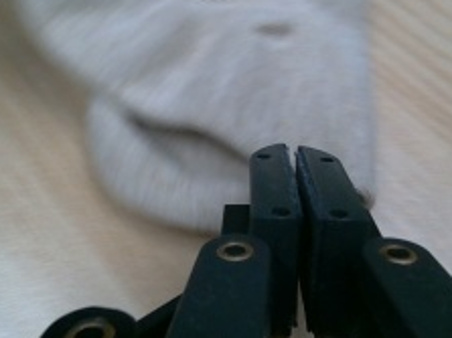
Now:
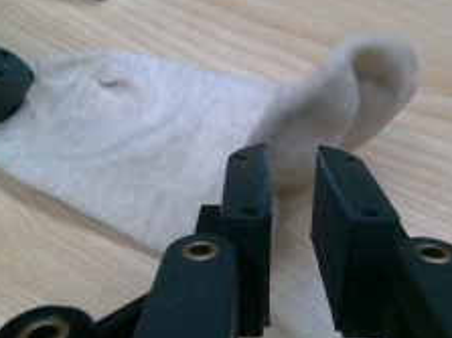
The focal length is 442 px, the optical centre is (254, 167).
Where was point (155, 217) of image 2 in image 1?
hidden
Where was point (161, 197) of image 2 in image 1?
hidden
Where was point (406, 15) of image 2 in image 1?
out of view
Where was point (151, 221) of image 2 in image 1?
hidden
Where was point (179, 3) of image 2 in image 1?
out of view
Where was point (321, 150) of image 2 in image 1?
on the gripper
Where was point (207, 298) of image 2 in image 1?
on the gripper
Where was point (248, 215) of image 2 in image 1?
on the gripper
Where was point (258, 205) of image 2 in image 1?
on the gripper
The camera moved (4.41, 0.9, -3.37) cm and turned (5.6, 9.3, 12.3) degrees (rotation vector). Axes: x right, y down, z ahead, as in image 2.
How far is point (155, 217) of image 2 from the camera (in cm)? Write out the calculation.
Match in image 1: hidden, so can't triangulate
Estimated depth ≈ 14.4 cm
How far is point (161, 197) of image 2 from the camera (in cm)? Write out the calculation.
Match in image 1: hidden, so can't triangulate
Estimated depth ≈ 14.9 cm
